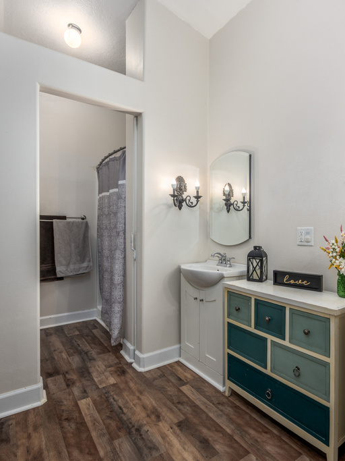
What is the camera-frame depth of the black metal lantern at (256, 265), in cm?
200.6
